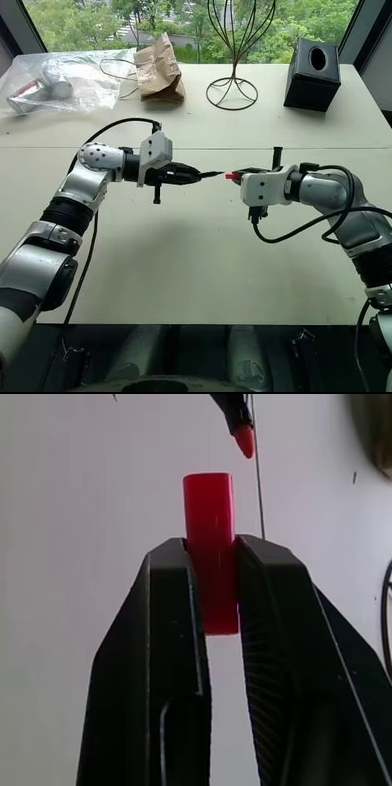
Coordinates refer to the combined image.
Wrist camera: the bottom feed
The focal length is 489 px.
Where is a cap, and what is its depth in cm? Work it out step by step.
Location: (208, 511)
Endpoints: (207, 473), (217, 635)
Size in pixels = √((217 - 207)² + (635 - 473)²) = 162 px
Real size ≈ 3.4 cm
Distance from the camera = focal length × real size / size in pixels = 489 × 3.4 / 162 = 10.3 cm
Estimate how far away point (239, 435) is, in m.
0.11
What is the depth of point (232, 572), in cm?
9.7
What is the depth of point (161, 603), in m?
0.07
